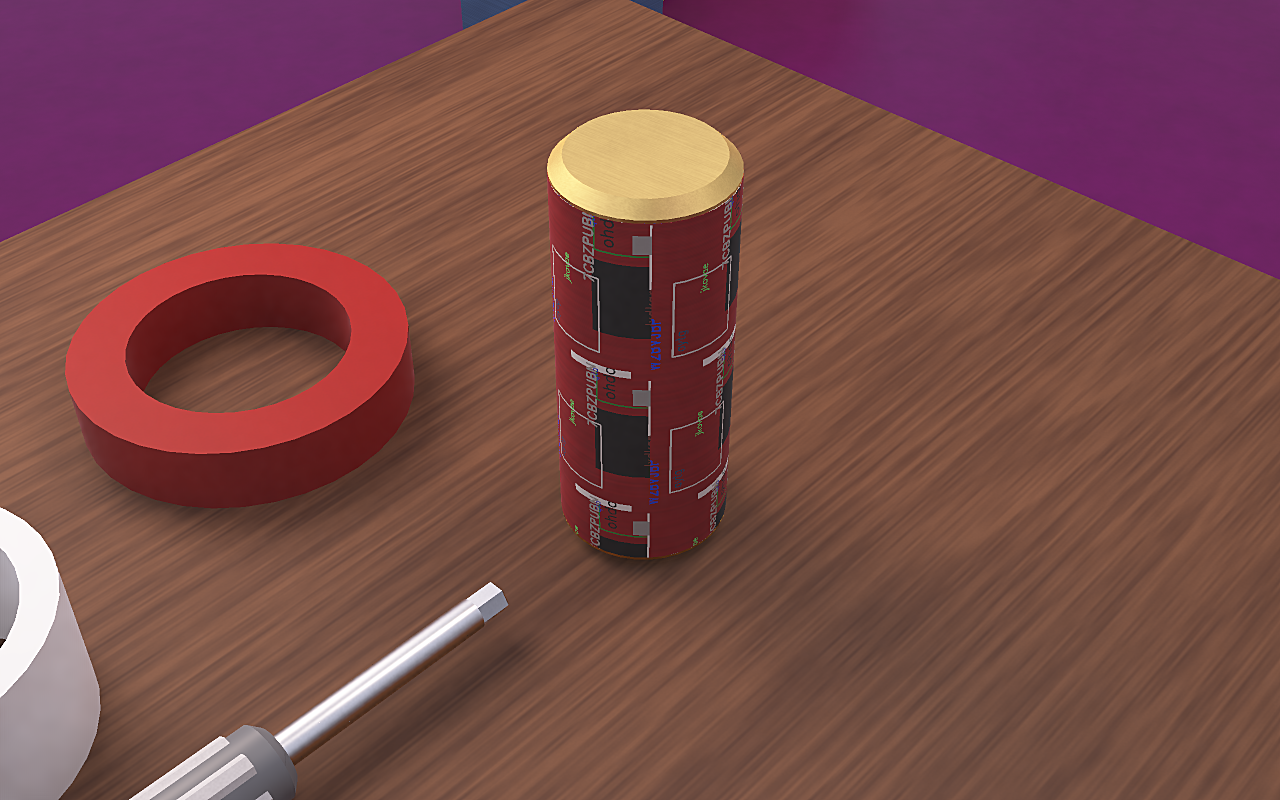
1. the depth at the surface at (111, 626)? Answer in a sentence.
I'd say 460 millimeters.
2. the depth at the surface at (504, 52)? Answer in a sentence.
I'd say 731 millimeters.
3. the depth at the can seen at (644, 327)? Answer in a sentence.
I'd say 416 millimeters.
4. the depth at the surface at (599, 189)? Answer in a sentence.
I'd say 397 millimeters.
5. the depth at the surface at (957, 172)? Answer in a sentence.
I'd say 652 millimeters.
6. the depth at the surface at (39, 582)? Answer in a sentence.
I'd say 409 millimeters.
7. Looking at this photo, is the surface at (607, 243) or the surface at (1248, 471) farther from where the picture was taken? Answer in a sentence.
The surface at (1248, 471) sits farther back.
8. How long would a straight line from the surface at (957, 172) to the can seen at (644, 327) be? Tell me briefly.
Roughly 282 millimeters.
